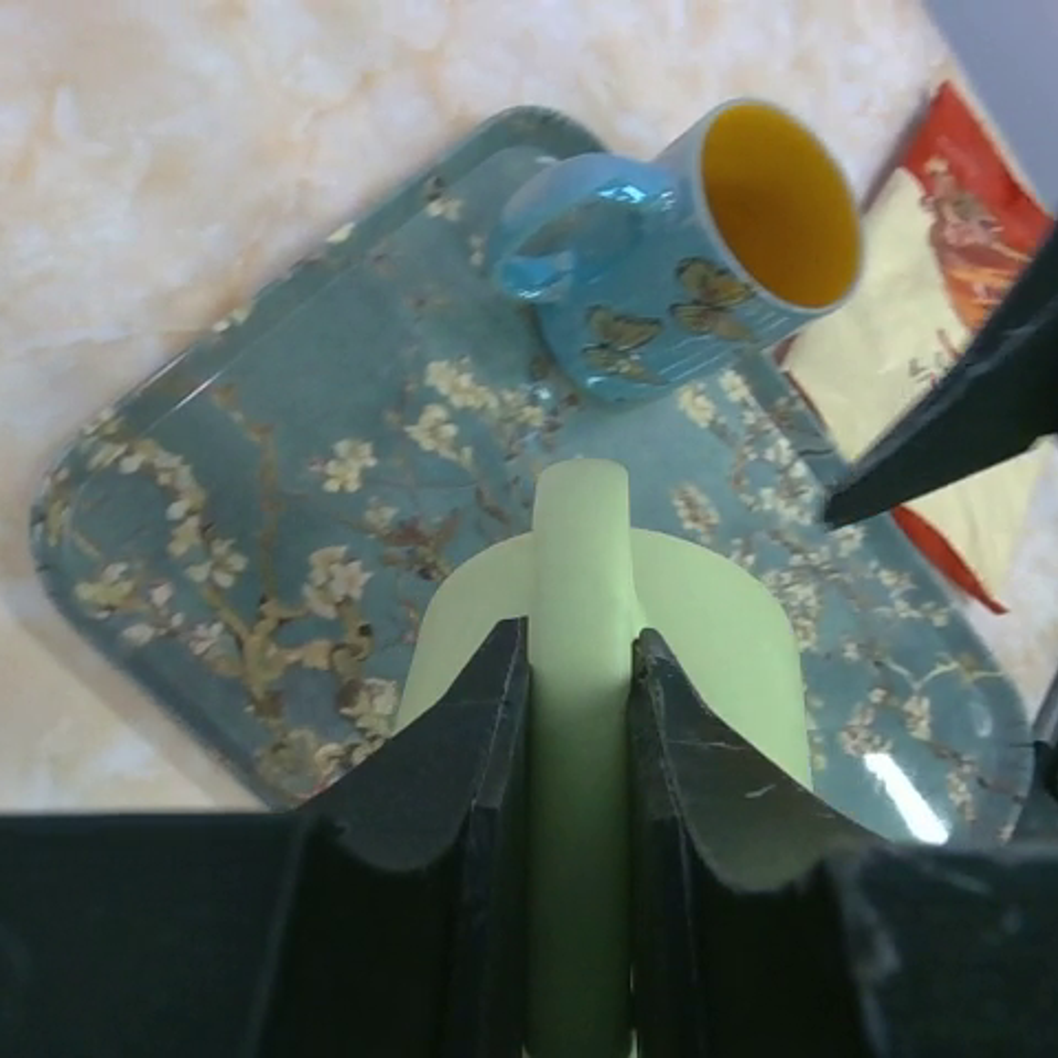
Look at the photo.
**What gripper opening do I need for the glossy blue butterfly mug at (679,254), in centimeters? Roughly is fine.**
Close to 8 cm.

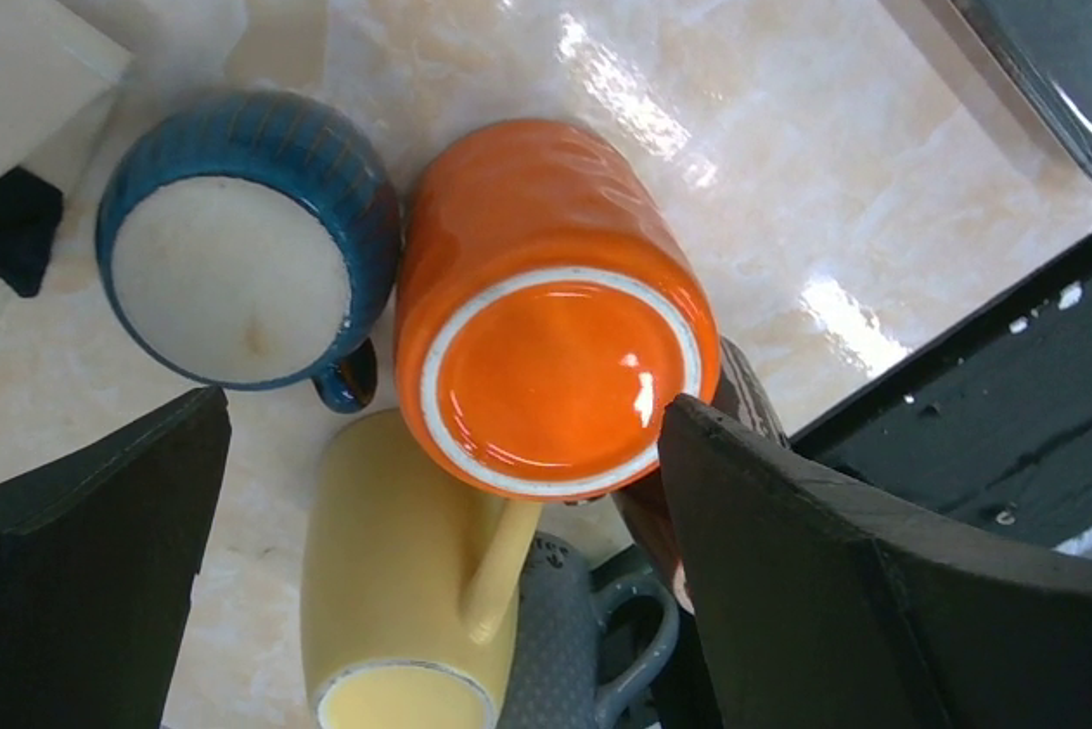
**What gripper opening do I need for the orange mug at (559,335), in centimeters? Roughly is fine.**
Close to 7 cm.

